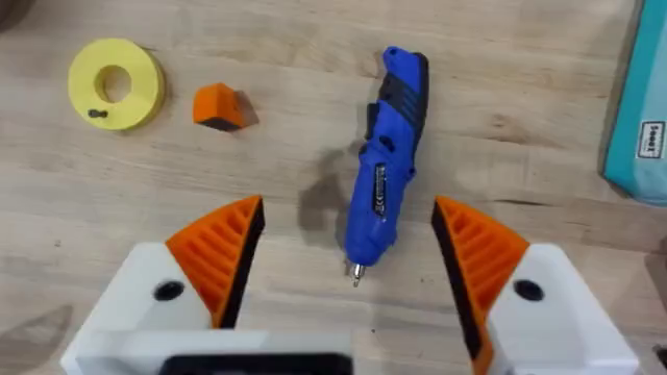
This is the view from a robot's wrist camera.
[INFO] the teal box camera depth: 35.7 centimetres
[INFO] the bright blue cylindrical screwdriver len: 20.1 centimetres
[INFO] the bright blue cylindrical screwdriver span across: 5.4 centimetres
[INFO] range to the bright blue cylindrical screwdriver: 34.6 centimetres
